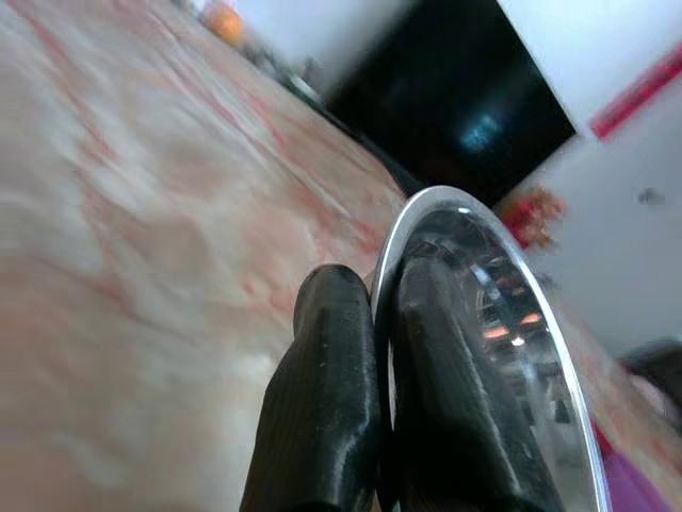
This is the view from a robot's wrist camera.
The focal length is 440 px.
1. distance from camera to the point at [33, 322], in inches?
Somewhere near 7 in.
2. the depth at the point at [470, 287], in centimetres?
The camera is 18 cm from the point at [470, 287].
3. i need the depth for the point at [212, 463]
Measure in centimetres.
Looks like 18 cm.
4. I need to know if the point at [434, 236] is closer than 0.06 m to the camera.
nope
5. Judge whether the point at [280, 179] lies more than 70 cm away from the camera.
nope
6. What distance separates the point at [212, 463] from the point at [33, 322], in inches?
It's about 4 in.
